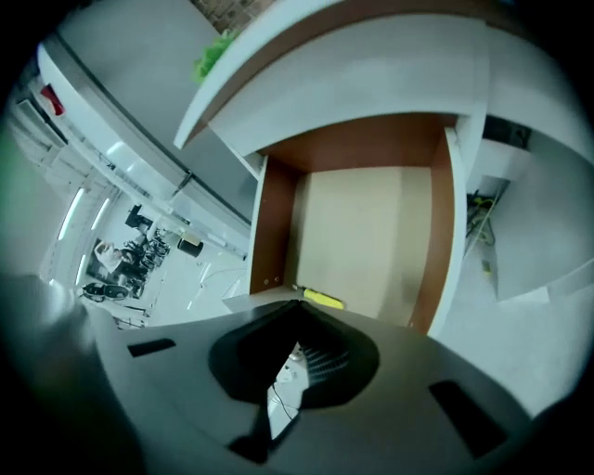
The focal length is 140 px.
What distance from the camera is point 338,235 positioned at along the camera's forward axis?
10.03 inches

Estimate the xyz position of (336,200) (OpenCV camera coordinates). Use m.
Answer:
(0.074, -0.067, 0.260)

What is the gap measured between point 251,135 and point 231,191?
0.890ft

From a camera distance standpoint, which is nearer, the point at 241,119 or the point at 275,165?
the point at 241,119

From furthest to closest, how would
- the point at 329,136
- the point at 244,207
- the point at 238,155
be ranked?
the point at 244,207
the point at 238,155
the point at 329,136

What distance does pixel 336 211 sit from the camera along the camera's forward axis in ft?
0.849

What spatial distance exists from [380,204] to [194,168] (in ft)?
1.432

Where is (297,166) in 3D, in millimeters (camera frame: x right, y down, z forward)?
(-1, -143, 272)

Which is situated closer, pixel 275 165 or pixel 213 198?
pixel 275 165

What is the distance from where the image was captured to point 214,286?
3.982 feet

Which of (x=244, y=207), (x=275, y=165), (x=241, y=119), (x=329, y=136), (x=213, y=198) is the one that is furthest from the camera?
(x=244, y=207)

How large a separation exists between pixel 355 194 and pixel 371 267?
132 millimetres

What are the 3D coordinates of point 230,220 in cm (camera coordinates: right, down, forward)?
(-20.8, -4.7, 40.7)

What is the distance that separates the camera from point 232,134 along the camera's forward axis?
0.173 m

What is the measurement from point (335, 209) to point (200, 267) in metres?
1.775

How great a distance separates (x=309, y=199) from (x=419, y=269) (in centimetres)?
24.1

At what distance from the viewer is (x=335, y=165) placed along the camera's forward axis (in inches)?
9.68

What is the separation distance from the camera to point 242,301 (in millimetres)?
221

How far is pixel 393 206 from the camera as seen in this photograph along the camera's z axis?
0.658ft

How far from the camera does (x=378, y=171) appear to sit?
21.6cm

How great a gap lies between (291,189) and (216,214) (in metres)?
0.235

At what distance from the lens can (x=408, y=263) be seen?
0.183 metres

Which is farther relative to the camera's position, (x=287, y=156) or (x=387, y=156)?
(x=287, y=156)
